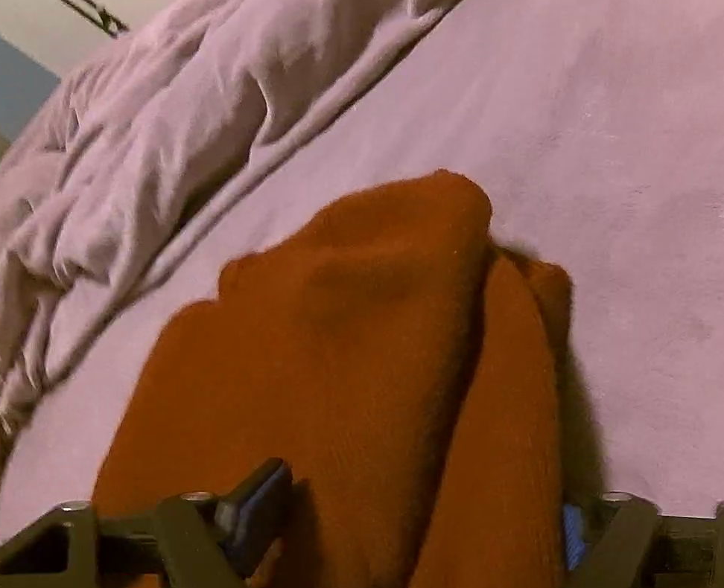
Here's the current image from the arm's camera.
What distance separates the spot at column 54, row 534 from the camera in cm?
7.4
Roughly how much farther back than the spot at column 537, row 382 is the spot at column 33, row 396 in cm?
66.9
What depth would a depth sensor at the camera report for the spot at column 598, row 162 in cm?
17.8
In this picture, how far from the camera is the spot at column 521, row 377 in cm?
12.3
